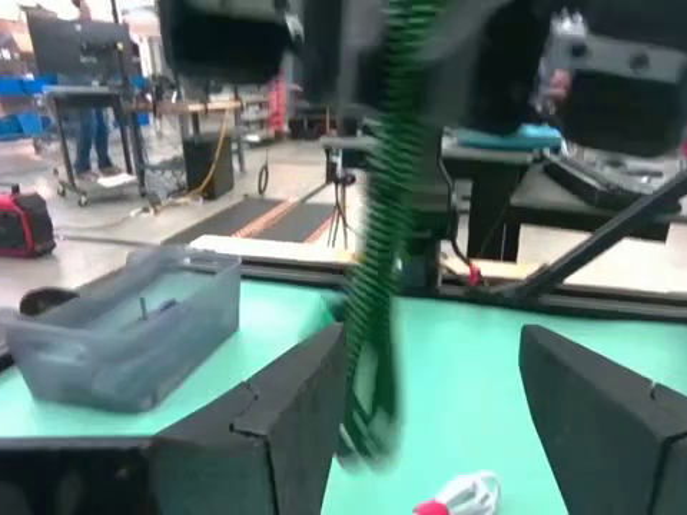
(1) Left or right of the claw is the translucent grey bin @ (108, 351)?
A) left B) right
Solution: A) left
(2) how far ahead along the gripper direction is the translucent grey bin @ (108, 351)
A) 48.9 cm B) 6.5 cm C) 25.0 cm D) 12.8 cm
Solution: C) 25.0 cm
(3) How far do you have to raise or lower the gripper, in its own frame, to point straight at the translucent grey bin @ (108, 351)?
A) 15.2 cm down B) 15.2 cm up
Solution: A) 15.2 cm down
